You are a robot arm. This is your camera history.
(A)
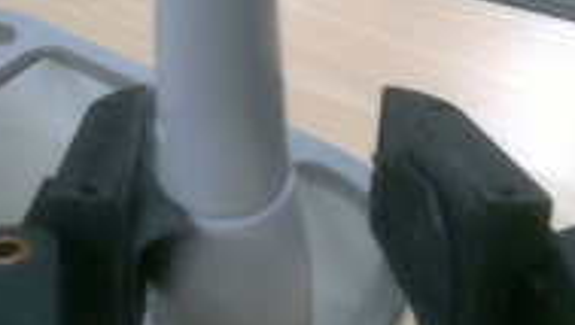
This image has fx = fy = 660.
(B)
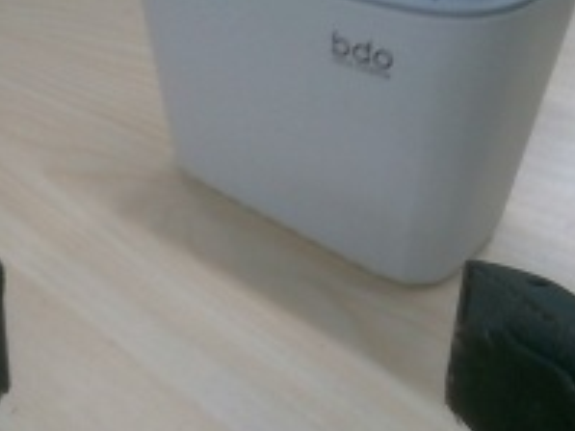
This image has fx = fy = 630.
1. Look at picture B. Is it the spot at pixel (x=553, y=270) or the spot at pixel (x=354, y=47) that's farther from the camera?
spot at pixel (x=553, y=270)
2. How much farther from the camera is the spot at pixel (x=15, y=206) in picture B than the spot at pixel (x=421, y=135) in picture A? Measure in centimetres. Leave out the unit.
20.3
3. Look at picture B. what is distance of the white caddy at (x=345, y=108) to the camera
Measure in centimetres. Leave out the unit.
20.9
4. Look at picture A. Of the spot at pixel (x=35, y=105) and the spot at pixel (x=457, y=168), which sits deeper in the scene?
spot at pixel (x=35, y=105)
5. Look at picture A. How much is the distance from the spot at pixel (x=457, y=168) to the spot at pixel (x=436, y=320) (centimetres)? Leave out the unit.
1.8
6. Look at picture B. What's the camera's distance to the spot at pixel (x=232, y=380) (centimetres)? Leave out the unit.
22.2
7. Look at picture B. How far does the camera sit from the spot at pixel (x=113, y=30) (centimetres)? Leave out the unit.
41.7
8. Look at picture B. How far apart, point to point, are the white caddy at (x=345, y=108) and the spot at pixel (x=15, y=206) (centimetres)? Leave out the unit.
17.2
